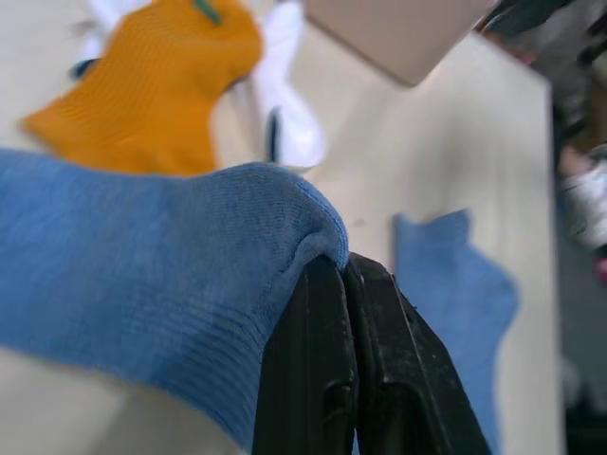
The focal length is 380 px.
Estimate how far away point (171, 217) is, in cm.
13.0
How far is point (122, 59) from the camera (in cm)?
20.2
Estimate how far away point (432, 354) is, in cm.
6.3
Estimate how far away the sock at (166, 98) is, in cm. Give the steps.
Physical span ≈ 7.4 cm
Edges: (110, 43), (211, 141)
Span in the image = √((211 − 110)² + (141 − 43)²) = 141 px
Distance from the camera = focal length × physical span ÷ span in the image = 380 × 7.4 ÷ 141 = 19.9 cm
